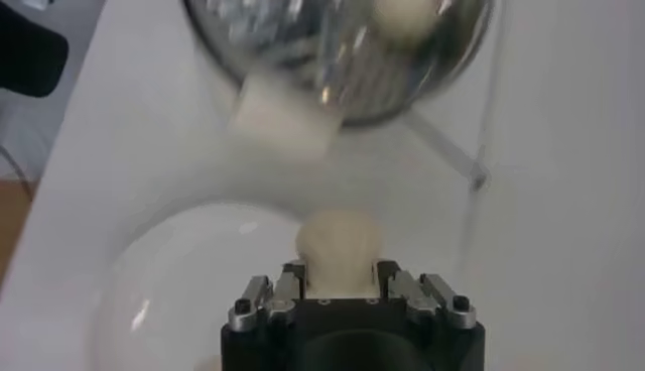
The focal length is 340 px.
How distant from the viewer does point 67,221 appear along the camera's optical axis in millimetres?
385

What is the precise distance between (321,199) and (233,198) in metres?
0.124

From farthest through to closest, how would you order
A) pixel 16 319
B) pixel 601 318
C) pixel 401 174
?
pixel 601 318, pixel 401 174, pixel 16 319

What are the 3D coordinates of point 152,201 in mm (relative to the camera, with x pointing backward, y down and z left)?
(-414, 15, 216)

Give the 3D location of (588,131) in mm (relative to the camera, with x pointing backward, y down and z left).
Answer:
(-650, -113, -514)

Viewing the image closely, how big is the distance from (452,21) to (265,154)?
0.903 feet

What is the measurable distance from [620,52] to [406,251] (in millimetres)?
637

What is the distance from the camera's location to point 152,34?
43.0 cm

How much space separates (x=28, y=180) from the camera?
0.848 metres

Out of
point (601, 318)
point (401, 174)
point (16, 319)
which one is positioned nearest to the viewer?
point (16, 319)

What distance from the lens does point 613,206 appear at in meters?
0.661

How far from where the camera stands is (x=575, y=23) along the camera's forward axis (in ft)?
2.143

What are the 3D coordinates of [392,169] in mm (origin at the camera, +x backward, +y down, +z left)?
(-521, -30, -103)

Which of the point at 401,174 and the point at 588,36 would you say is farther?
the point at 588,36

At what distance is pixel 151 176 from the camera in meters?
0.416

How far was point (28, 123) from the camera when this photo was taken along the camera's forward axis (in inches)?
31.82

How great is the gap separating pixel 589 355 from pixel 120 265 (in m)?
0.792

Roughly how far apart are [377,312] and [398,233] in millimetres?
372

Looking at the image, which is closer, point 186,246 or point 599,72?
point 186,246

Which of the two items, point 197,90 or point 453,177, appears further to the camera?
point 453,177

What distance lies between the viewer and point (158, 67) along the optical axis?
429 mm

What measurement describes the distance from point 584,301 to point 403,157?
455mm

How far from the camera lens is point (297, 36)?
1.131 ft
